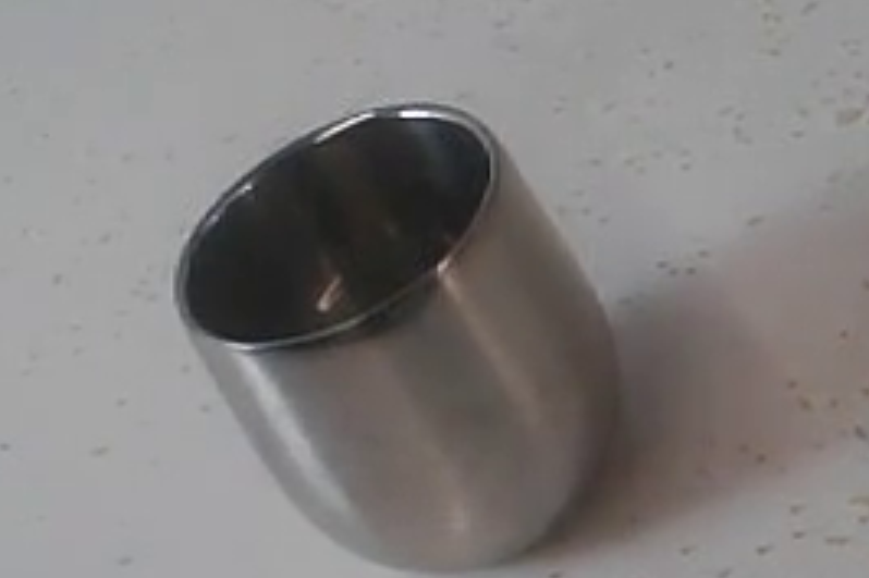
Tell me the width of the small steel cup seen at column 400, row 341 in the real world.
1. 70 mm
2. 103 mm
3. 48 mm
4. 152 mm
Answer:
1
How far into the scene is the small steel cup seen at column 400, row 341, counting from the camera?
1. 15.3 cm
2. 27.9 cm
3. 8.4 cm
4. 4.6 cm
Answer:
2
